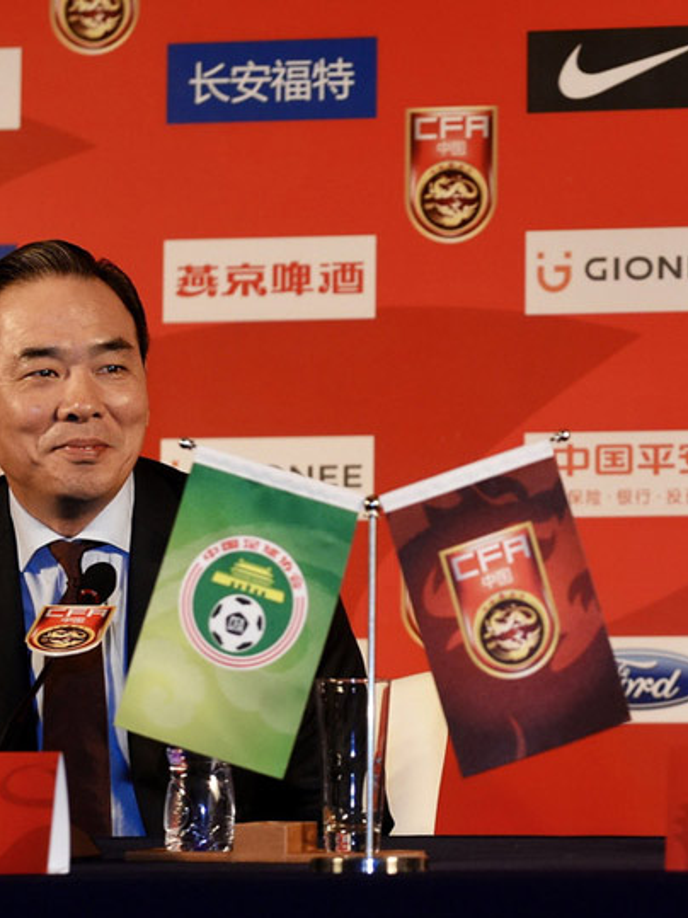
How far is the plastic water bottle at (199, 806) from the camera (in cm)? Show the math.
Endpoints: (199, 754), (199, 852)
True size ≈ 11.1 cm
Size in the image = 852 − 754 = 98 px
Focal length ≈ 1810 px
Distance from the camera = focal length × true size ÷ size in the image = 1810 × 11.1 ÷ 98 = 205.0 cm
